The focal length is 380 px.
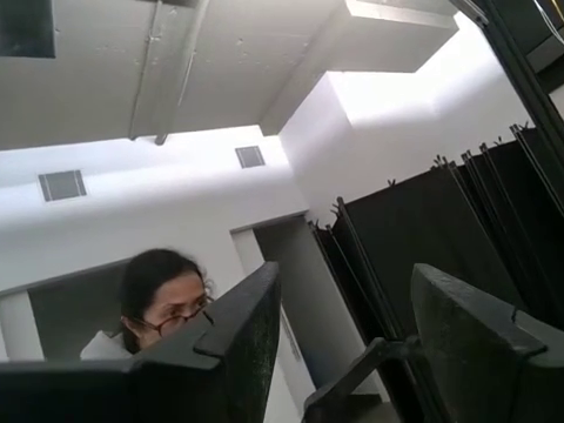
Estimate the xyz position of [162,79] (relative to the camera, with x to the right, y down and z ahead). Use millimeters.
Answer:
(-865, -968, 2859)

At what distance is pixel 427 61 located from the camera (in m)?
3.313

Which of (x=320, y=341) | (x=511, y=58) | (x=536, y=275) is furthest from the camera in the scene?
(x=320, y=341)

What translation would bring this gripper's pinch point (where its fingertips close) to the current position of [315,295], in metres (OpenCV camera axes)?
(0.297, 0.759, 3.406)

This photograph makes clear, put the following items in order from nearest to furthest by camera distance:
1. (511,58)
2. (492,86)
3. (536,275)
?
(511,58)
(536,275)
(492,86)

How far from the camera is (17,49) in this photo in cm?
165.5

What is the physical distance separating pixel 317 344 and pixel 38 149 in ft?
9.519

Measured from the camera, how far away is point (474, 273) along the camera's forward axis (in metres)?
2.378

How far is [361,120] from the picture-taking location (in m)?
3.131

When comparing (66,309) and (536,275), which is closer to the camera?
(536,275)

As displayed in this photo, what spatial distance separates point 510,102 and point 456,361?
10.860 feet

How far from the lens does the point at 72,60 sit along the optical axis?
8.149 feet

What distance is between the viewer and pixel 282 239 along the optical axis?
12.467 ft

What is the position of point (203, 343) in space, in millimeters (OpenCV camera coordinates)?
(-13, 22, 64)

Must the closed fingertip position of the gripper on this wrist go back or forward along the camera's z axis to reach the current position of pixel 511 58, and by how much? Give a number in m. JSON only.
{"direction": "forward", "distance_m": 0.563}

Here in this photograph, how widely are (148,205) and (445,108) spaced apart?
269.3 cm

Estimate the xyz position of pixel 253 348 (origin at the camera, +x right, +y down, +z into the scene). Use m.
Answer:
(-0.005, 0.027, 0.075)

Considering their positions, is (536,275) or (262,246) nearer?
(536,275)

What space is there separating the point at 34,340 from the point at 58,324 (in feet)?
0.545

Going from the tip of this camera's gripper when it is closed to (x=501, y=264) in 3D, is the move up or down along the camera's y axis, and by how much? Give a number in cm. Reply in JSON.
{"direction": "down", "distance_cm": 33.7}

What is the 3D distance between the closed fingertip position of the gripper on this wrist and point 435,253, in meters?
2.531

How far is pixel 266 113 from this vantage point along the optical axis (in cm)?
369.2

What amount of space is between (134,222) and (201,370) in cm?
342.4

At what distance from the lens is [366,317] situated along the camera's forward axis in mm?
2819

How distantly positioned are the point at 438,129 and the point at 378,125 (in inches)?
23.02

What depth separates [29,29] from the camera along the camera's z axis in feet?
5.214

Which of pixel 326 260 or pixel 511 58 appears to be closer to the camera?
pixel 511 58
